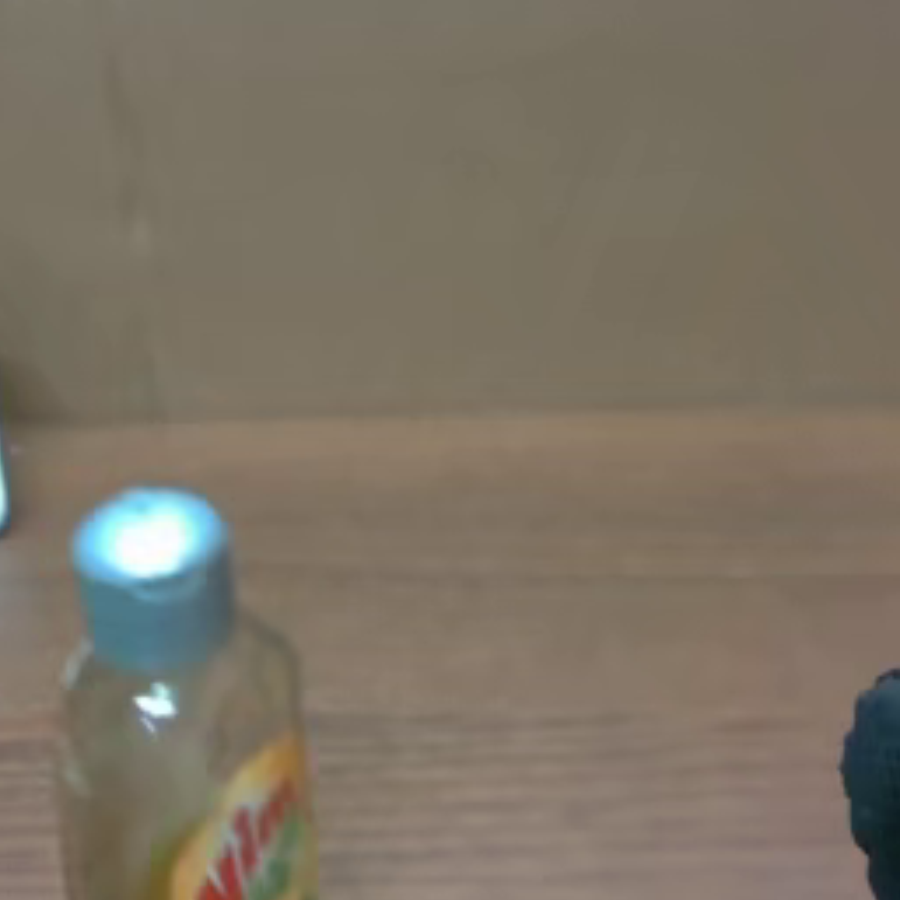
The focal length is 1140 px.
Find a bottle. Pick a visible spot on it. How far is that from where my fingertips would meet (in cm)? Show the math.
Where the fingertips would meet: pixel (307, 724), depth ≈ 9.5 cm
Bottle: pixel (190, 852), depth ≈ 23.1 cm
Ahead = object depth - fingertip depth = 23.1 - 9.5 = 13.6 cm
Right of the fingertips ≈ -2.4 cm
Down from the fingertips ≈ 7.7 cm
Total distance = √(ahead² + right² + down²) = √(13.6² + (-2.4)² + 7.7²) = 15.8 cm
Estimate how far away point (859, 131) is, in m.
0.565
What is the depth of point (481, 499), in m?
0.551
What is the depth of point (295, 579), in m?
0.498
